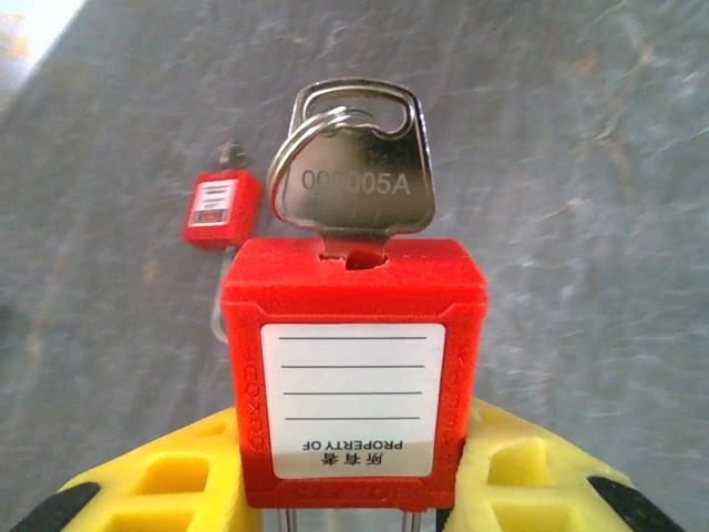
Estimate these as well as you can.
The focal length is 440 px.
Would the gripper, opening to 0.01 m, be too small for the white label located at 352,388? yep
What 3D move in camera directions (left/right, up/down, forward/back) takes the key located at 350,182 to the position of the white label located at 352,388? right: 0.000 m, down: 0.030 m, forward: 0.003 m
